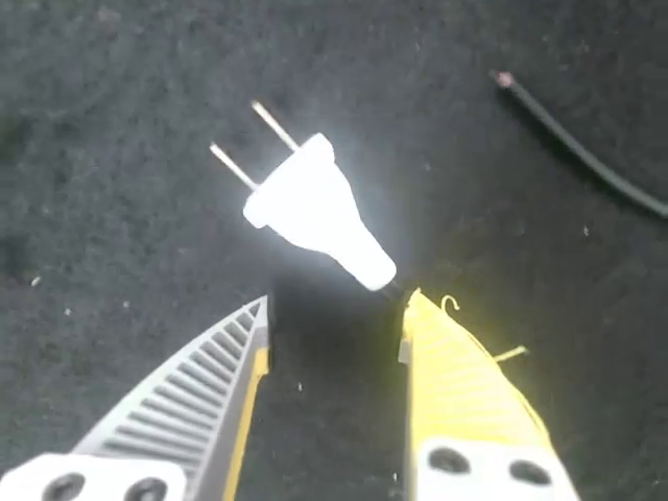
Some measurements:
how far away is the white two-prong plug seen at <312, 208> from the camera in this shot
120 millimeters.
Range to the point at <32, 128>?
112 millimeters.
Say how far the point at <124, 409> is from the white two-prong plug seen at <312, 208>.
61 millimeters.
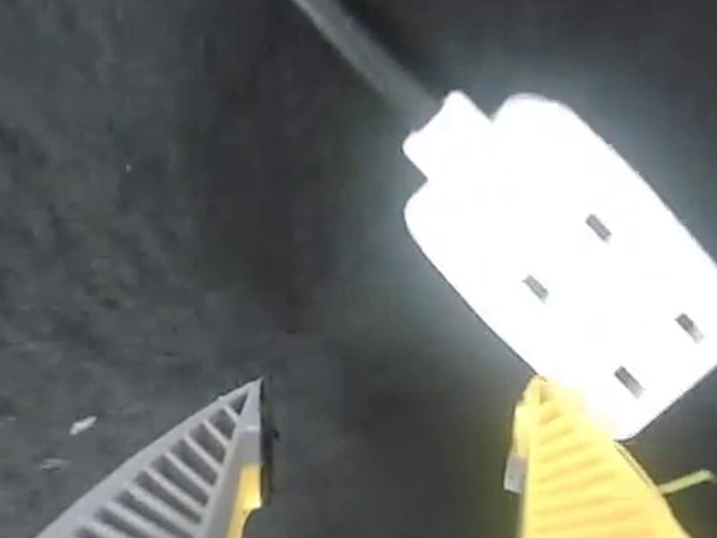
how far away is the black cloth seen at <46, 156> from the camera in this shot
134 millimeters.
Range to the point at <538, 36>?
130 millimeters.
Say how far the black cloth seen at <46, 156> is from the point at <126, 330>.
34 millimeters.
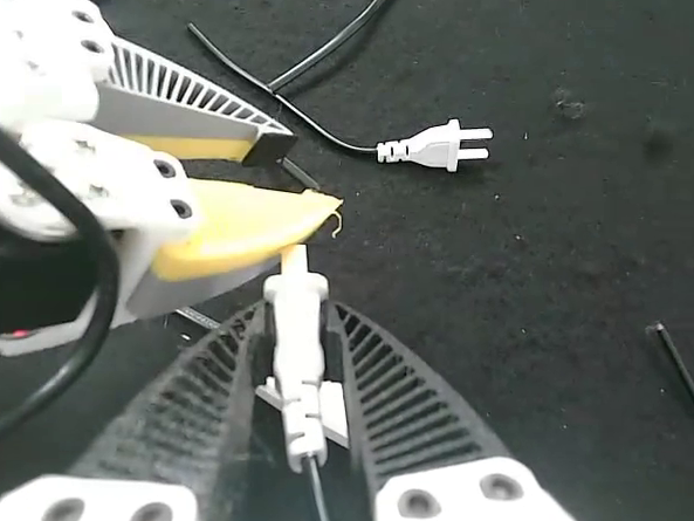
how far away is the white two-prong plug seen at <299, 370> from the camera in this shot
117 millimeters.
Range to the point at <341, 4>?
301 millimeters.
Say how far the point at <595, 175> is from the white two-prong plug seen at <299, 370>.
212 millimeters.
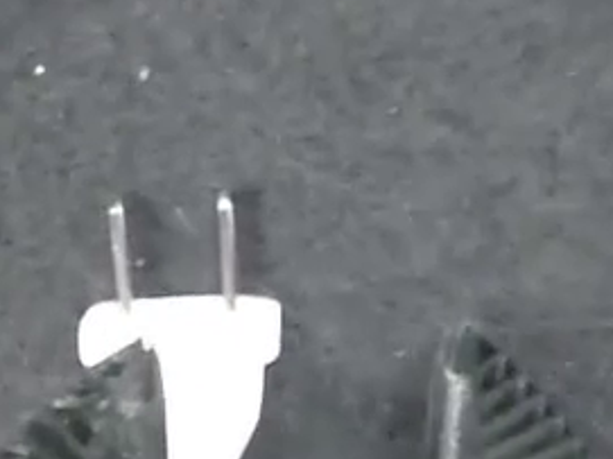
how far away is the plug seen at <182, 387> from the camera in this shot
122 millimeters.
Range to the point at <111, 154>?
119 millimeters.
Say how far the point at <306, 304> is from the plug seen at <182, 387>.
19 millimeters.
